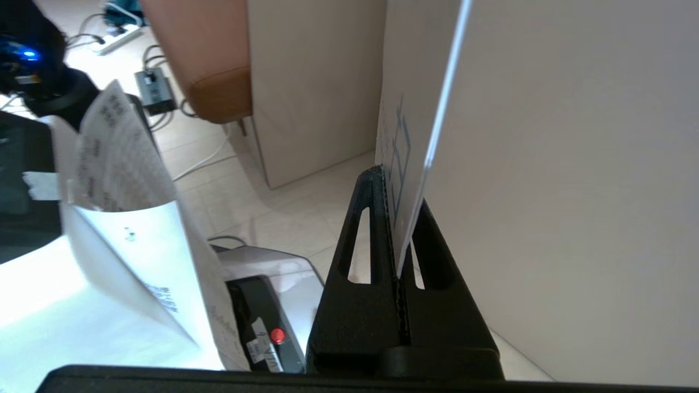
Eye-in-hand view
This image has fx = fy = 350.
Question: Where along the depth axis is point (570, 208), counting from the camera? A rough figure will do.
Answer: About 0.50 m.

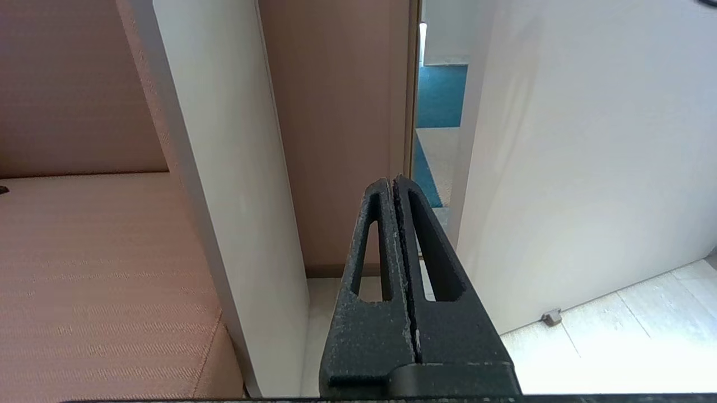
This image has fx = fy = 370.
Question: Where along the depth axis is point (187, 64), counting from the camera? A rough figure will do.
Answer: About 0.42 m.

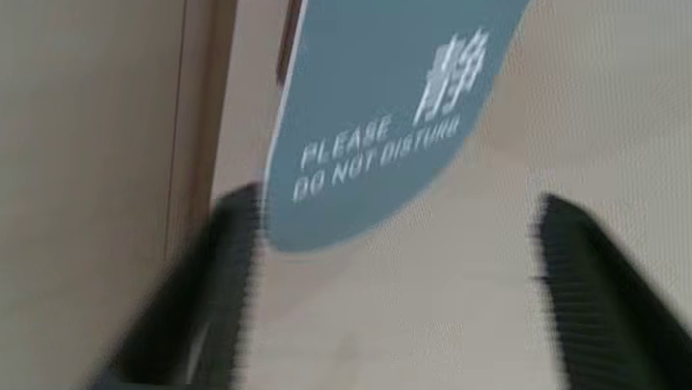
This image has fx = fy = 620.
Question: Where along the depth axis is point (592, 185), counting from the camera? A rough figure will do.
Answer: About 0.23 m.

